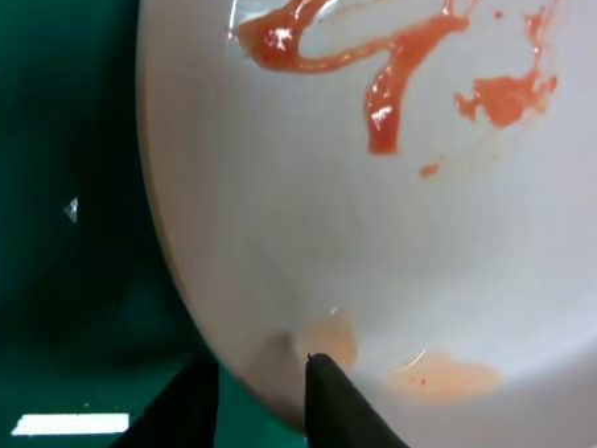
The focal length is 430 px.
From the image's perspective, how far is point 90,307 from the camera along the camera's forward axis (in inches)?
3.54

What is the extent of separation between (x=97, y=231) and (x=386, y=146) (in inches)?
2.64

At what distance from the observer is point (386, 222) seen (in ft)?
0.354

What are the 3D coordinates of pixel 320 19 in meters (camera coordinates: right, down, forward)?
(0.004, -0.043, 0.089)

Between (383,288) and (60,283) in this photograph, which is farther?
(383,288)

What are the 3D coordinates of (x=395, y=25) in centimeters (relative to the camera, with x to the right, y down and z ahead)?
(2.1, -4.3, 9.4)

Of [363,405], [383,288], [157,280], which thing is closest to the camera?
[363,405]

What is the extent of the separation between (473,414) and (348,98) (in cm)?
9.6

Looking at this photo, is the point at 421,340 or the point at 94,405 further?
the point at 421,340

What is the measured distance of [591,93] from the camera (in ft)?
0.380

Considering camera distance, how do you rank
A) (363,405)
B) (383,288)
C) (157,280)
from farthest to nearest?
(383,288) → (157,280) → (363,405)

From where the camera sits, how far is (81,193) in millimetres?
85

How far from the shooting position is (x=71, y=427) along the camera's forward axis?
9.4 cm

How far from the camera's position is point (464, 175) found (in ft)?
0.364

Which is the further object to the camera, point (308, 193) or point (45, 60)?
point (308, 193)

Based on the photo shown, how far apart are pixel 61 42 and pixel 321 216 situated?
0.214 ft

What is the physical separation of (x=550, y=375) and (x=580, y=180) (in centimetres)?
5.9

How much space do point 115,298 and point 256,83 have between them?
2.17 inches

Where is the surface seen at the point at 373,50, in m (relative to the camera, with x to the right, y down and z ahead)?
(0.016, -0.038, 0.094)

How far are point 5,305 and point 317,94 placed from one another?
0.080 m

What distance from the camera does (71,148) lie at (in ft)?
0.272

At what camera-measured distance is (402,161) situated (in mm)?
104

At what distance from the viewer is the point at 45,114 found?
0.263 ft
